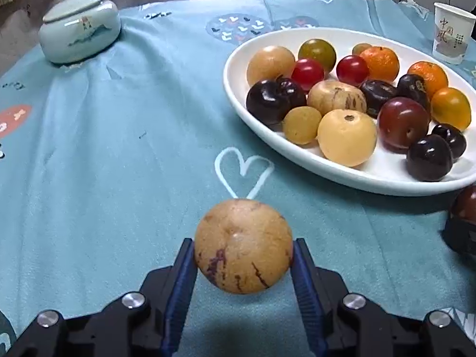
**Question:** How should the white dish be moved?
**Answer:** Keep it level and move it slowly so the round items don't roll out.

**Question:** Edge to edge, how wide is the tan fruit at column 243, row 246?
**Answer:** about 3.9 centimeters

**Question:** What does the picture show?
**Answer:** A black gripper at a round tan item, near a white dish of colourful fruit-like items on a blue-green cloth.

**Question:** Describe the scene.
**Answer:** A two-fingered black gripper is around a round tan item with dark streaks, above a table covered in a blue-green cloth. A white oval dish full of round, fruit-like items in red, orange, yellow, tan and dark colours sits at the upper right. A lidded white container stands at the upper left, and a white heart outline is visible on the cloth.

